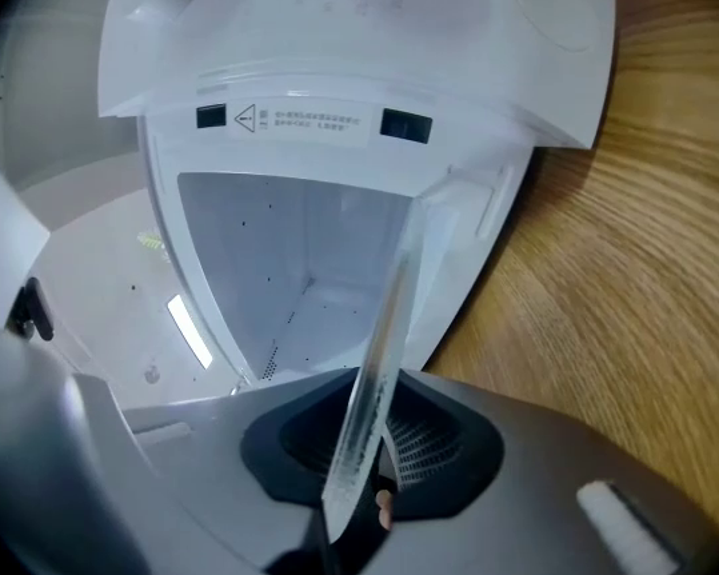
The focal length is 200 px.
How far away does pixel [292, 248] sit from the point where this was shot?
a: 35.4 cm
b: 17.5 cm
a: 35.4 cm
Is it pixel [239, 258] or pixel [331, 352] that's closer to the camera?
a: pixel [331, 352]
b: pixel [239, 258]
b: pixel [239, 258]
camera to pixel [199, 234] distance pls
a: 39.2 cm
b: 27.2 cm
c: 18.9 cm
d: 13.1 cm
d: 13.1 cm
Let me know the depth of pixel [284, 404].
a: 3.5 cm
b: 1.8 cm
c: 7.0 cm
c: 7.0 cm
Please determine whether pixel [514, 295] is closer to the camera than pixel [474, 107].
a: No
b: Yes
a: No
What is the distance between pixel [474, 107] and pixel [239, 258], measured point to point?
a: 9.9 cm
b: 23.0 cm
c: 15.1 cm
d: 6.5 cm
b: 23.0 cm
